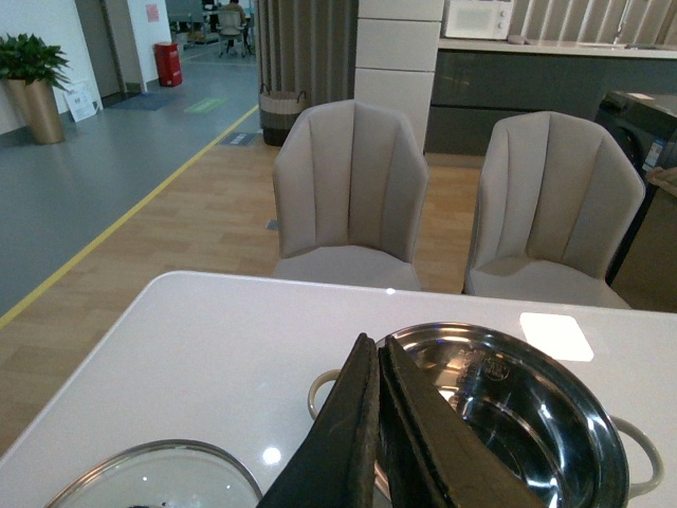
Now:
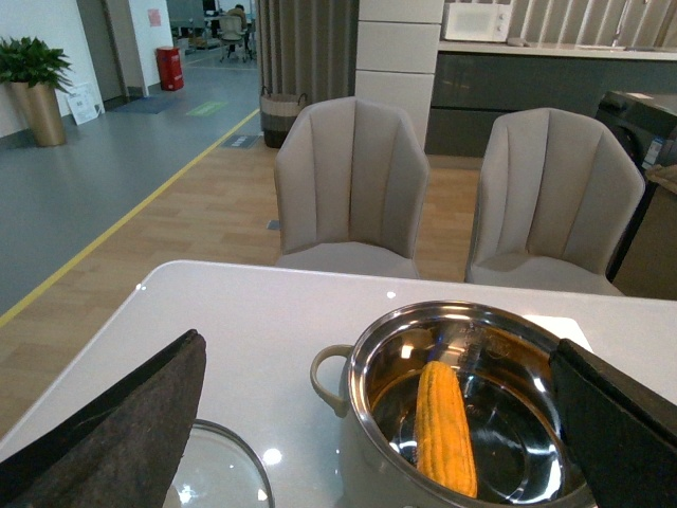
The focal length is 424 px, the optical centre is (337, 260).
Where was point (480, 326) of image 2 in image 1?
[480, 349]
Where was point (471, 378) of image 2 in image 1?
[470, 399]
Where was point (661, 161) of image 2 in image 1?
[662, 163]
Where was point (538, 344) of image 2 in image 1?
[538, 369]
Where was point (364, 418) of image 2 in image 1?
hidden
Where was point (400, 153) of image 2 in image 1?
[399, 157]
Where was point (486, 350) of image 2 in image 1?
[485, 372]
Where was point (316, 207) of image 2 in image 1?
[315, 211]
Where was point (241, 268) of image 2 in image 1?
[239, 279]
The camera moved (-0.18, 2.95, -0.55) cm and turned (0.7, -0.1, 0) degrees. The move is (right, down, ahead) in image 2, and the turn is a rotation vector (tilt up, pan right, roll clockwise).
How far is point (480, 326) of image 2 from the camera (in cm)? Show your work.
Same point in image 1: (480, 349)
Lens distortion: small
Corrected for the turn = (480, 349) rotated by (-0.7, 0.1, 0) degrees = (481, 354)
Disparity in y = 354 - 326 = 28 px
Pixels from centre = 354 - 260 = 94 px
Depth = (focal length * move down - pixels from centre * move ahead) / disparity = (424 * 2.95 - 94 * (-0.55)) / 28 = (1250.8 - (-51.7)) / 28 = 1302.5 / 28 = 46.5 cm
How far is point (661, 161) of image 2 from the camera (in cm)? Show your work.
Same point in image 1: (662, 163)
Lens distortion: small
Corrected for the turn = (662, 163) rotated by (-0.7, 0.1, 0) degrees = (662, 168)
Disparity in y = 168 - 161 = 7 px, too small to triangulate
Estimated depth ~ 171.1 cm
